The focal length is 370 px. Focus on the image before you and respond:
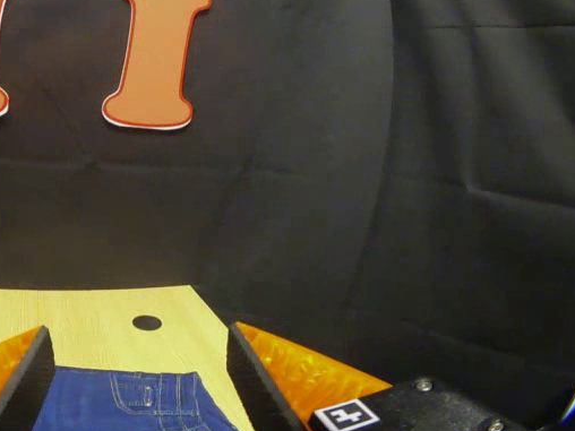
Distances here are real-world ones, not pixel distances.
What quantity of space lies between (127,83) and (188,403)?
19.42 inches

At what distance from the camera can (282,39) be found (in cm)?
57.7

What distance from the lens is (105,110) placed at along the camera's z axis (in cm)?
44.0

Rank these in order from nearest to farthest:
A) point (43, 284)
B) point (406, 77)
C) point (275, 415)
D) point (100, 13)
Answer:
point (275, 415)
point (100, 13)
point (43, 284)
point (406, 77)

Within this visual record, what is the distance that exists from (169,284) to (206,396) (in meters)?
0.313

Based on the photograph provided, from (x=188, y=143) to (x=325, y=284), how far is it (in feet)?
1.492

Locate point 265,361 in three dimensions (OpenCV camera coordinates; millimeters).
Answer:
(-3, 60, 124)

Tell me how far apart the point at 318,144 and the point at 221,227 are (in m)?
0.250

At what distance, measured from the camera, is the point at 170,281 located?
2.131ft

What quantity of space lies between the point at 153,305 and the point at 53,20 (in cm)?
54.7

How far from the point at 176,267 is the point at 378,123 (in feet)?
1.654

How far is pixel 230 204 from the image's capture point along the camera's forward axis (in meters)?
0.644

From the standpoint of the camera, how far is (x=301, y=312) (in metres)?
0.794

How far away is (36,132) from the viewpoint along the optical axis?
0.394m

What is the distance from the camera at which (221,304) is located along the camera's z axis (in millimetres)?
716

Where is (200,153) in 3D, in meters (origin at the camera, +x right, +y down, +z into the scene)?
(-0.139, -0.114, 0.567)

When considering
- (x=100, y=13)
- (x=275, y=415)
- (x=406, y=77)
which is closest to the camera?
(x=275, y=415)

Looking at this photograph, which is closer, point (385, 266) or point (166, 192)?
point (166, 192)

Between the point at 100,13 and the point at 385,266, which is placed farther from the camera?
the point at 385,266

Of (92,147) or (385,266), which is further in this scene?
(385,266)

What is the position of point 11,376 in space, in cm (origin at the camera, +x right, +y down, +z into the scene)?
(-8.1, 6.6, 8.3)

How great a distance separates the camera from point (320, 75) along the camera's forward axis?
2.052 ft

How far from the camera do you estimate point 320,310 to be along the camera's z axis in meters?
0.811
